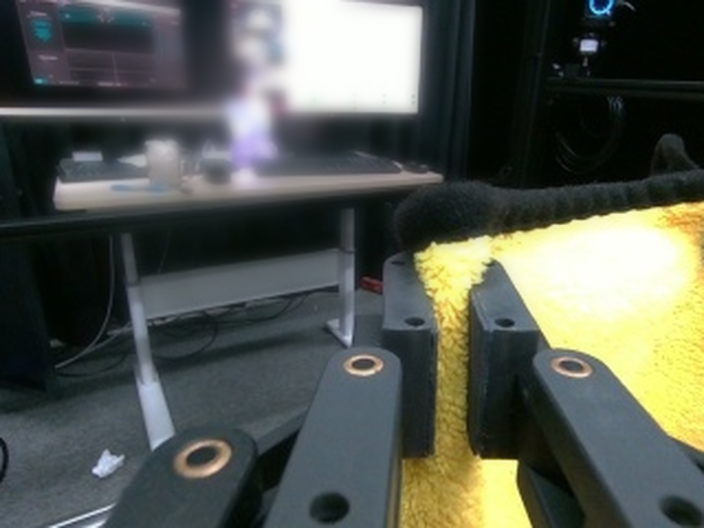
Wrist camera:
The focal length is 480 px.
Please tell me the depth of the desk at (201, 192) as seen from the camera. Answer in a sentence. I'd estimate 1.14 m.
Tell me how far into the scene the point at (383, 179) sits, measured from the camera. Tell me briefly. Roughly 1.33 m from the viewpoint.
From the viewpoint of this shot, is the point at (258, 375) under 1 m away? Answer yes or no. no
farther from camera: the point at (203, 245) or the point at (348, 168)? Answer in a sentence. I'd go with the point at (203, 245).
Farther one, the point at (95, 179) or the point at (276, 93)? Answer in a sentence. The point at (276, 93) is further.
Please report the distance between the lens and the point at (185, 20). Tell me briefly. Close to 1.40 m.
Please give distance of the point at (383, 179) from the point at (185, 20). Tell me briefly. Roughly 0.73 m in a straight line.
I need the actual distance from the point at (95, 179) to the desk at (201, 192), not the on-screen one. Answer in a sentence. They're about 0.27 m apart.
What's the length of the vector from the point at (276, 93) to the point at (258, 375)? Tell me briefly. approx 0.95 m
